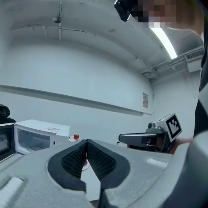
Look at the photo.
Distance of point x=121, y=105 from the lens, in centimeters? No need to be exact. 199 cm
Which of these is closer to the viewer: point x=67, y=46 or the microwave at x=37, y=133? The microwave at x=37, y=133
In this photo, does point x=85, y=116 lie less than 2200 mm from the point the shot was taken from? Yes
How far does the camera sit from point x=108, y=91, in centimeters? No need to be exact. 179 cm
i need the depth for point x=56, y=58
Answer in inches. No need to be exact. 47 in
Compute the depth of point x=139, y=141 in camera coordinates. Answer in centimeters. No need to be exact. 16 cm
